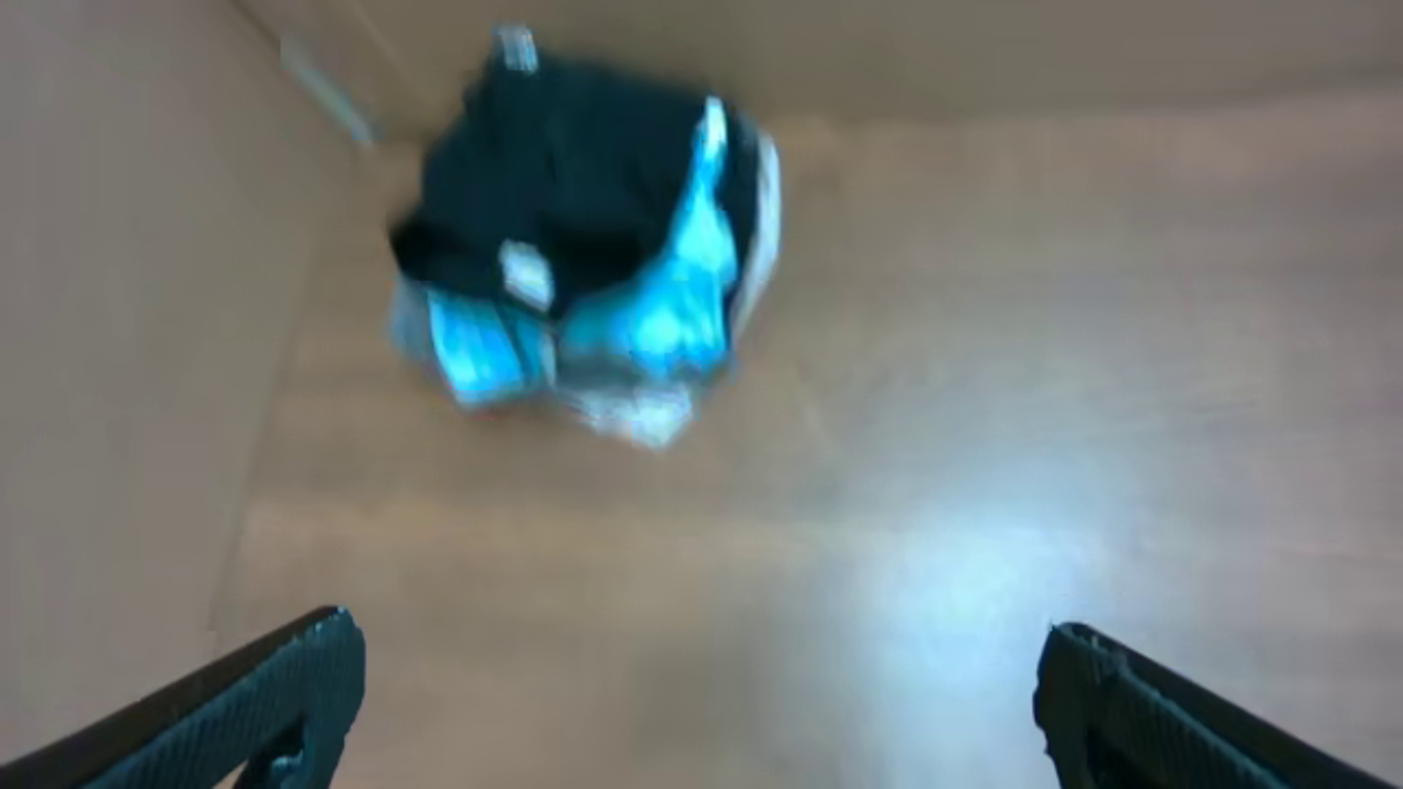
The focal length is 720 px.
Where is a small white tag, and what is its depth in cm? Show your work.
Location: (529, 281)
Edges: (522, 244), (531, 304)
Size in pixels = sqrt((531 - 522)**2 + (304 - 244)**2) = 61 px
Real size ~ 3.9 cm
Depth = focal length * real size / size in pixels = 720 * 3.9 / 61 = 46.0 cm
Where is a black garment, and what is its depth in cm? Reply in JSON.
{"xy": [557, 167], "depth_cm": 45.1}
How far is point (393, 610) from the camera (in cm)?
55.7
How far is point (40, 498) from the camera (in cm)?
46.0
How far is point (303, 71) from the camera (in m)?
0.661
